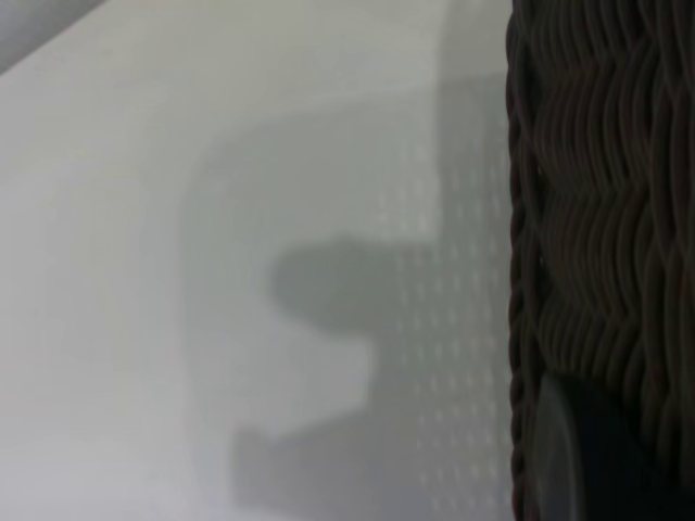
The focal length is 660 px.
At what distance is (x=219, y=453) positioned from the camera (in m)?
0.237

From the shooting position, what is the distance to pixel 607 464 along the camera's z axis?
9.4cm

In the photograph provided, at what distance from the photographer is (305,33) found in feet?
0.808

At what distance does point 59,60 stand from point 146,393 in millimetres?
130

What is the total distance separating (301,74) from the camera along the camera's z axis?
0.245 meters

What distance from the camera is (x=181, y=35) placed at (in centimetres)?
25.1

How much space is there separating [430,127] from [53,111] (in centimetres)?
14.1

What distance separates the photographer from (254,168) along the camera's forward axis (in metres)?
0.243

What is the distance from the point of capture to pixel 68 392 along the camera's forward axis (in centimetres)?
24.2

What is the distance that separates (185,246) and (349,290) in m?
0.062

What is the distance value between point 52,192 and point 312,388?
0.121 metres

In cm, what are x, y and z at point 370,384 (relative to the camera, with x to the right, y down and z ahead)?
(0.6, 4.1, 23.5)

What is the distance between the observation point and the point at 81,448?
24.0 cm

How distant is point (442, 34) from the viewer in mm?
240

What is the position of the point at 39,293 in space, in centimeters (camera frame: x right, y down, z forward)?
(-11.5, 0.9, 24.6)

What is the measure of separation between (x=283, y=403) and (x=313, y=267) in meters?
0.049

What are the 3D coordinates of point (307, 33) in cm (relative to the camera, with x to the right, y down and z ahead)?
(-1.7, -8.7, 24.6)

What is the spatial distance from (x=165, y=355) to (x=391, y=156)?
0.355ft
